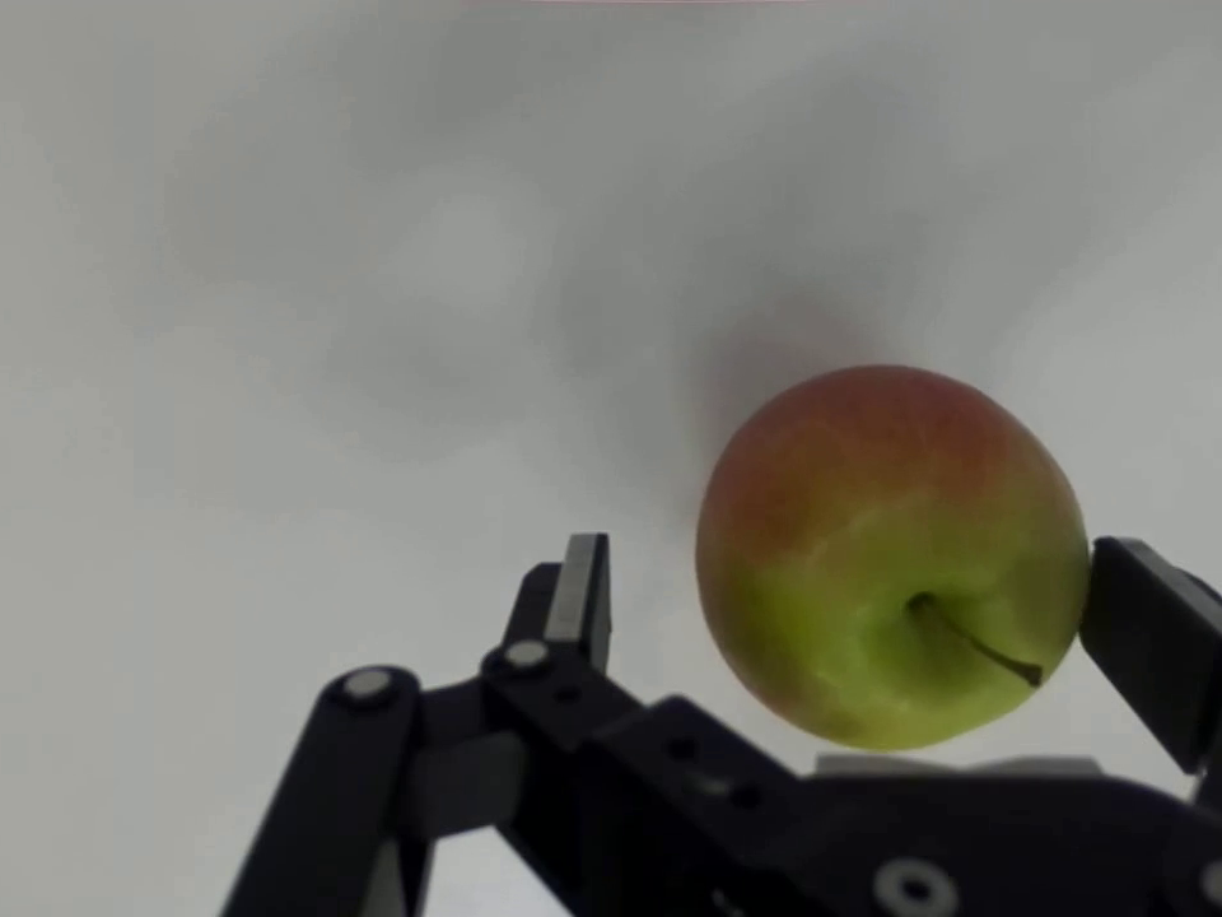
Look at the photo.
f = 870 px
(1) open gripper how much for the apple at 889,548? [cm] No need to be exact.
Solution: approx. 6 centimetres
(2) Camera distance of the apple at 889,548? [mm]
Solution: approx. 128 millimetres
